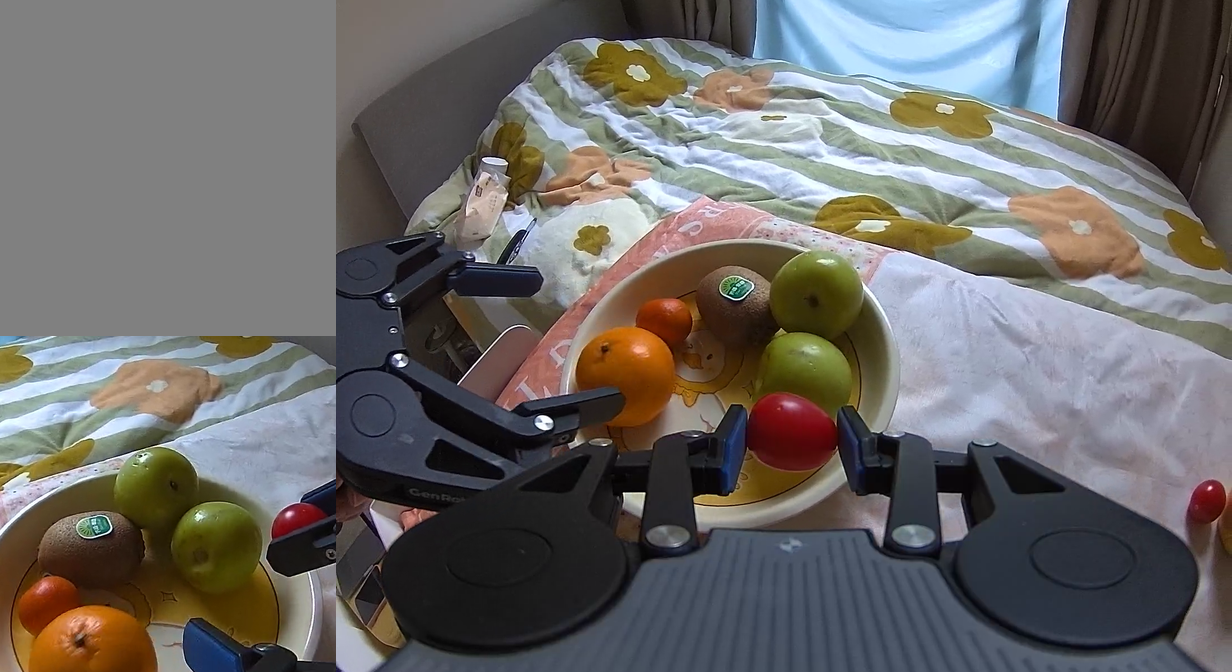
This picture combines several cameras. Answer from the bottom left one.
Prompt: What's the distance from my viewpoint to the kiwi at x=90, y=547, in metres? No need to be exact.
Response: About 0.23 m

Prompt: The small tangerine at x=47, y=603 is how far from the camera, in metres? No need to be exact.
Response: About 0.21 m

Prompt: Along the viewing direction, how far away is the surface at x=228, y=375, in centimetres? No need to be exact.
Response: About 92 cm

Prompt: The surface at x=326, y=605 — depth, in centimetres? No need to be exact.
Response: About 25 cm

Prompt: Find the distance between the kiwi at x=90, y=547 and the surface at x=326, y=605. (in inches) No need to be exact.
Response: About 6 in

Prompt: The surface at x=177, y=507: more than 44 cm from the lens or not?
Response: No

